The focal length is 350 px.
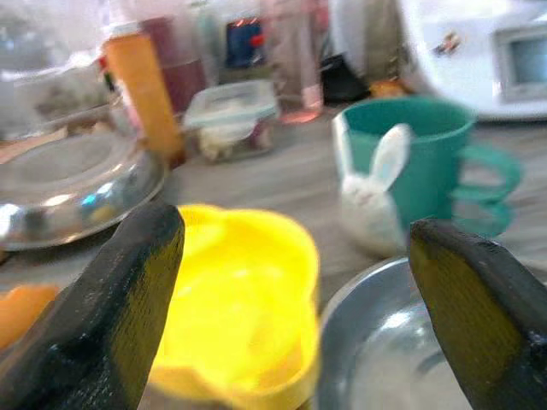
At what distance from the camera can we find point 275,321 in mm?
194

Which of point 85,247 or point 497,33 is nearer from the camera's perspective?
point 85,247

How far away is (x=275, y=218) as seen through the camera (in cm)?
20.5

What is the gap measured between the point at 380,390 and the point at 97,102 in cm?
60.3

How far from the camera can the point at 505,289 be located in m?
0.06

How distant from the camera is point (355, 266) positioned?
0.772 feet

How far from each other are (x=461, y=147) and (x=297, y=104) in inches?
13.44

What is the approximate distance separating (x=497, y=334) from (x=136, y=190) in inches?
12.22

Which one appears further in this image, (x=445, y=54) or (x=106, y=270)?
(x=445, y=54)

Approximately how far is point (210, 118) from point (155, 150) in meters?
0.08

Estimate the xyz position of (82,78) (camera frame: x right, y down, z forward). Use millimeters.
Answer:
(-310, -203, 554)

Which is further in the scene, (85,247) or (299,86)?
(299,86)

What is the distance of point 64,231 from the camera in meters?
0.29

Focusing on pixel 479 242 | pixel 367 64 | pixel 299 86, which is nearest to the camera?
pixel 479 242

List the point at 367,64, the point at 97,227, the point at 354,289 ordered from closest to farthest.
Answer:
the point at 354,289 → the point at 97,227 → the point at 367,64

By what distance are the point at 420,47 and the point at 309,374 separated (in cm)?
39.3

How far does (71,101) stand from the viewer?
56.1cm

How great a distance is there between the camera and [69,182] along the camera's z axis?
0.30 meters

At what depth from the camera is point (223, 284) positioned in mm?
218

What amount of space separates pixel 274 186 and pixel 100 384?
29.8 centimetres

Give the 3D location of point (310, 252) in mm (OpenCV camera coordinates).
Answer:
(18, 25, 175)

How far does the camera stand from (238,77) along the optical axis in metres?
0.58

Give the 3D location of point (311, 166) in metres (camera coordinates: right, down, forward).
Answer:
(0.040, -0.041, 0.377)
